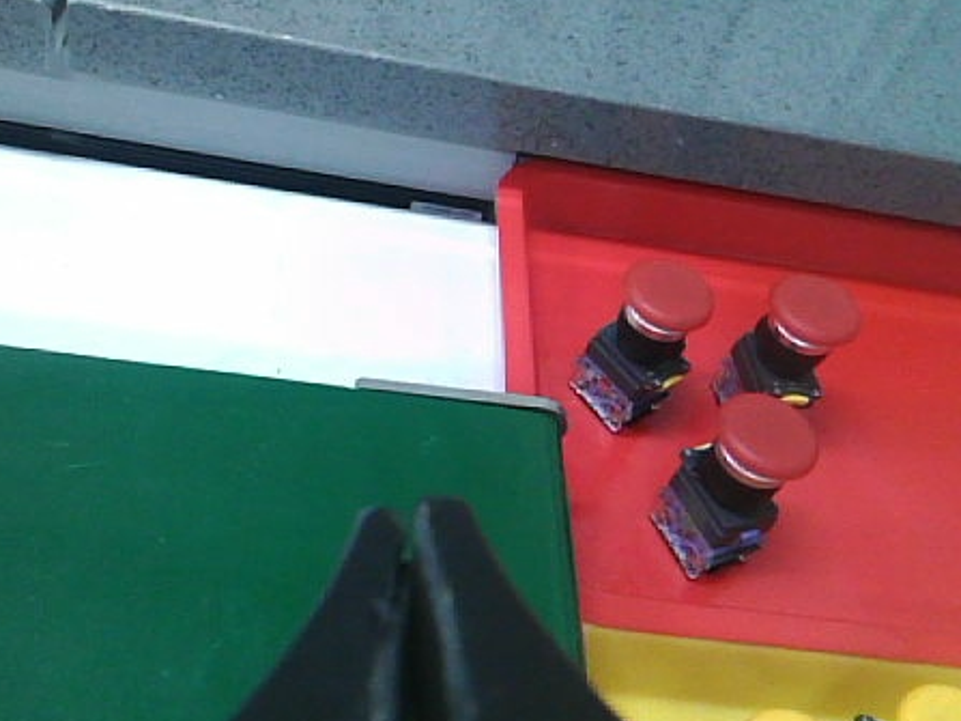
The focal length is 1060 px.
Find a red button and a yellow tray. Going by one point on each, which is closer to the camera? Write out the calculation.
Red button: at (663, 291), depth ≈ 43.0 cm
Yellow tray: at (682, 689), depth ≈ 39.1 cm
Comparison: 39.1 < 43.0
Closer to the camera: yellow tray
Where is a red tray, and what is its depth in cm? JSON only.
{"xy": [936, 539], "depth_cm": 46.5}
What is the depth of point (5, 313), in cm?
45.6
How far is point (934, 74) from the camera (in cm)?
55.7
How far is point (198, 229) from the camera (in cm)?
51.2
